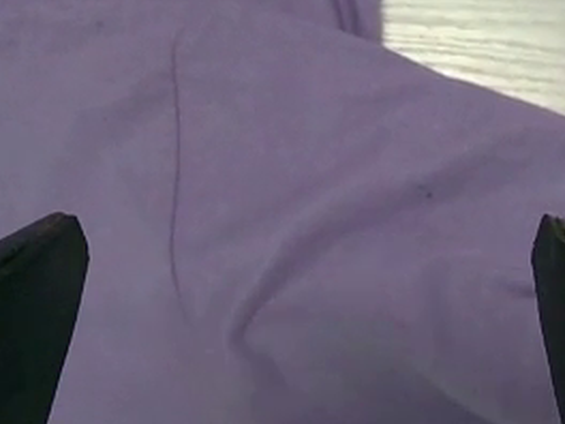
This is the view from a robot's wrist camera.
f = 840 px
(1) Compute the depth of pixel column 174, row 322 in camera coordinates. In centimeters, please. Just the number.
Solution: 30.3
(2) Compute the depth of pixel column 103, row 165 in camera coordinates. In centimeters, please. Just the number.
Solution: 30.9
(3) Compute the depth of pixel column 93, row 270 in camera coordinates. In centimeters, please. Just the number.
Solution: 30.9
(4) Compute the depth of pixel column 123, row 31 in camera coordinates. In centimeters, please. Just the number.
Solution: 30.7
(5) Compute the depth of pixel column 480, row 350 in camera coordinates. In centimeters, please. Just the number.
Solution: 28.4
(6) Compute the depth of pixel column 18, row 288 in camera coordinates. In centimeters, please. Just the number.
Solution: 12.5
